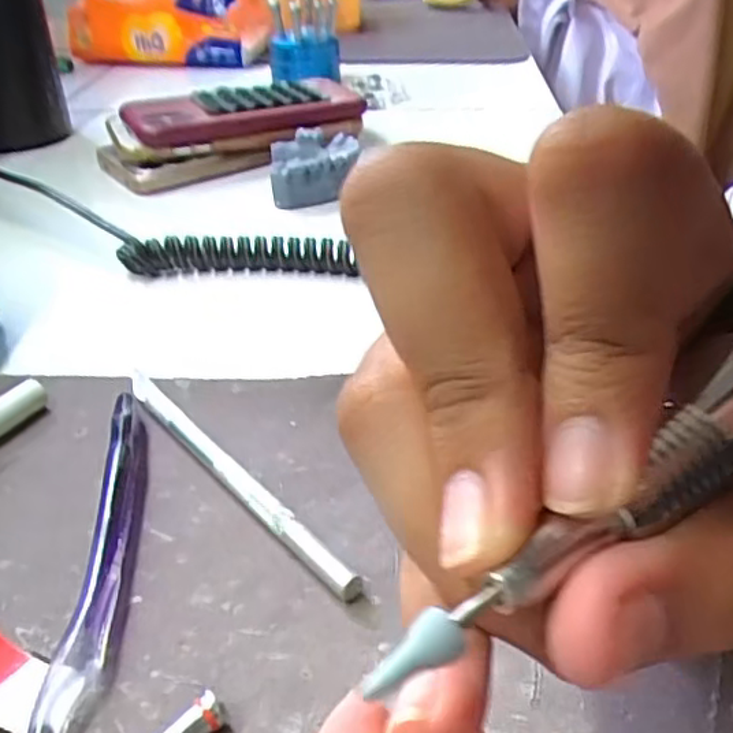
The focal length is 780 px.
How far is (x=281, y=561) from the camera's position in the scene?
0.735 ft

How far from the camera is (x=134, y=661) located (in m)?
0.198

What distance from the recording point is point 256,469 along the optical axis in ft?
0.844

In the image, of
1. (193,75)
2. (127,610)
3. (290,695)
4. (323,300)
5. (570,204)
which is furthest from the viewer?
(193,75)

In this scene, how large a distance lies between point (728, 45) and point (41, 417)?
0.815 m

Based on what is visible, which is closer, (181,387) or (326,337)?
(181,387)

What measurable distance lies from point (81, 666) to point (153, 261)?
218 mm

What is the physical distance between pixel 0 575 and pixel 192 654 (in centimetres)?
6.5

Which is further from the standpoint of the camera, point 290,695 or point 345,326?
point 345,326

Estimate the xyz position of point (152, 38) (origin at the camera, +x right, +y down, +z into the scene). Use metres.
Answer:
(-0.188, -0.288, 0.686)

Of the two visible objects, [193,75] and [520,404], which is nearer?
[520,404]

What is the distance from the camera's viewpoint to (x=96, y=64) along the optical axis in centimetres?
70.1

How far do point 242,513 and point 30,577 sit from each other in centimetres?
6.2

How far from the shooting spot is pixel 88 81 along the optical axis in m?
0.701

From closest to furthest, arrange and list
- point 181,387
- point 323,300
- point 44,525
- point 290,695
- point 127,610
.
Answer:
1. point 290,695
2. point 127,610
3. point 44,525
4. point 181,387
5. point 323,300

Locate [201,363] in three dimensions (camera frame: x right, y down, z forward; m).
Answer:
(-0.084, -0.002, 0.397)

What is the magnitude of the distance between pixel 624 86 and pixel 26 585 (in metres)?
0.804

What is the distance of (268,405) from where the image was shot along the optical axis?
28.6cm

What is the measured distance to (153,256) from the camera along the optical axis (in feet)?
1.213

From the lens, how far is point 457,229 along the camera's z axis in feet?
0.310

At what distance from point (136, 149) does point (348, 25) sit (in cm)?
43.9

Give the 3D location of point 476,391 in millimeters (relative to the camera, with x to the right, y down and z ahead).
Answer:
(13, 3, 94)

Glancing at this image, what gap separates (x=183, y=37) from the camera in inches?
27.12
